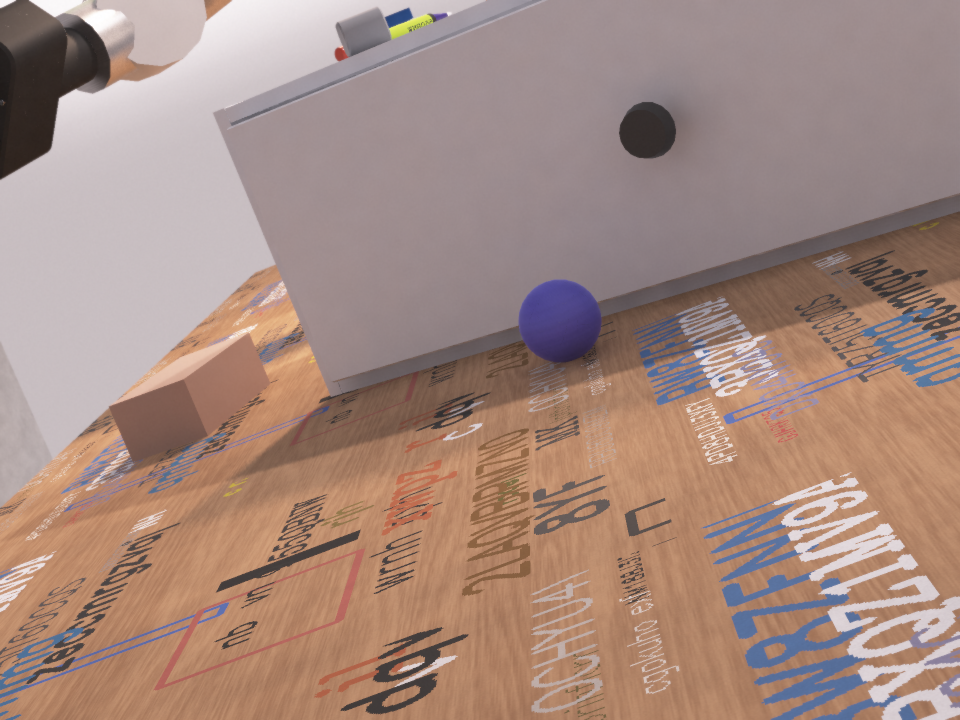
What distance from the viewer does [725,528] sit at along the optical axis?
21.10 inches

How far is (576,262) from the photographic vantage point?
95.0 cm

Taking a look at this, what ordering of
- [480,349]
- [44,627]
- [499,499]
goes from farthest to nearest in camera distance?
[480,349]
[44,627]
[499,499]

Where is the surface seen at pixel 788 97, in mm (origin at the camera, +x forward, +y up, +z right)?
(873, 125, 147)

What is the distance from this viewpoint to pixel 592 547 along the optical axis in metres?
0.569

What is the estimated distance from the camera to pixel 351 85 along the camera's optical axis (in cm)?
97.4

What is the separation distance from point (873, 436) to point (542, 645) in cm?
13.7

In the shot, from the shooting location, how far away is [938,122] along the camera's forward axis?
84.5cm

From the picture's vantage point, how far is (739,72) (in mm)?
879

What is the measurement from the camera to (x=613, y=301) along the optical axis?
96.2cm

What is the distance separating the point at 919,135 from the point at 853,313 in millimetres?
147

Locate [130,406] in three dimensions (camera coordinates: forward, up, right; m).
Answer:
(1.104, -0.028, -0.210)

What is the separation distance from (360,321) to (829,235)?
0.270m

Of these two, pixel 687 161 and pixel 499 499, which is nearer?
pixel 499 499

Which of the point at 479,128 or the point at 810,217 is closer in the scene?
the point at 810,217

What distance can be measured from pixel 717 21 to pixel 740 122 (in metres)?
0.050

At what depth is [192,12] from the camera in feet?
4.500
